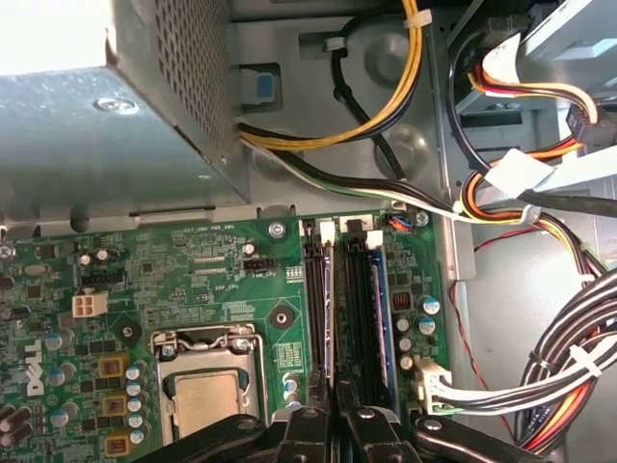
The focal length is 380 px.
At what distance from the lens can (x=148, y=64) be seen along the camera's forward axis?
0.206 ft

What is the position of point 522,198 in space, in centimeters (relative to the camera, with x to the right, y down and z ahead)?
(7.5, -1.3, 13.3)

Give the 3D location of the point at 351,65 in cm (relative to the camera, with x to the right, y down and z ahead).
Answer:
(2.4, -9.3, 20.7)

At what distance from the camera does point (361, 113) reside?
0.203 meters

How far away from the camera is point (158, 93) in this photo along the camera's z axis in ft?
0.219

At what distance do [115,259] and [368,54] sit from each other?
0.559 ft

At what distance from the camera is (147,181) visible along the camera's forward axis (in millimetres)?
122

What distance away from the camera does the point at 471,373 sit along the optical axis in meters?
0.200

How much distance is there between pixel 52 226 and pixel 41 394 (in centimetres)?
8.3

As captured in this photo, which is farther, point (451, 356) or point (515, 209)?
point (451, 356)

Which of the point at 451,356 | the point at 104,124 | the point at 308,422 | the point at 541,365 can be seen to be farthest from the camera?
the point at 451,356

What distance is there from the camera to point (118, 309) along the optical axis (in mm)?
186

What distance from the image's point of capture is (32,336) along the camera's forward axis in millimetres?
185

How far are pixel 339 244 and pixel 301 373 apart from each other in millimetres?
67

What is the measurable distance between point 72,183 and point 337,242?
109 mm

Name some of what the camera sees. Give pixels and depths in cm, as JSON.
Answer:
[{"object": "motherboard", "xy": [165, 280], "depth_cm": 18.8}, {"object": "processor socket", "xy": [204, 387], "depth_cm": 18.1}]

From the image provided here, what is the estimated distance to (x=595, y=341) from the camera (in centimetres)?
13.9

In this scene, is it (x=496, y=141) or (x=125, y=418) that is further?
(x=496, y=141)
